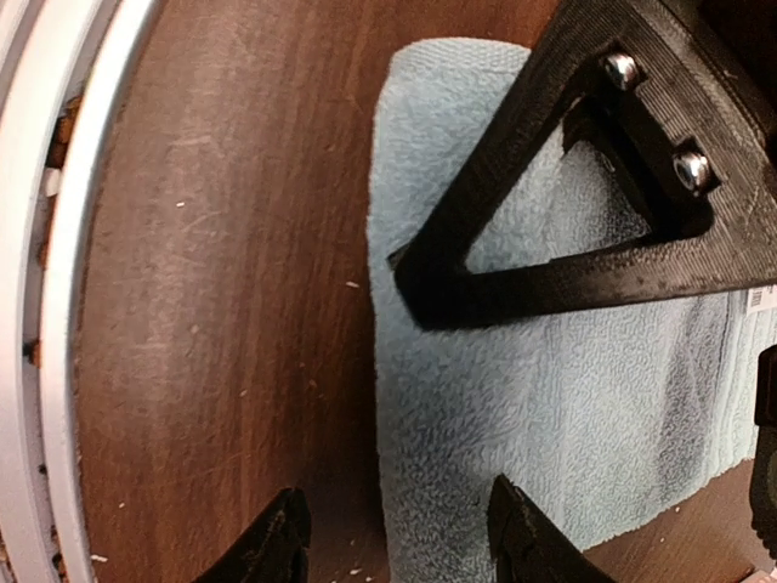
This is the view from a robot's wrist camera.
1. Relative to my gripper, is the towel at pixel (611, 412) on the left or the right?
right
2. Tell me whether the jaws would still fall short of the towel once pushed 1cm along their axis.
yes
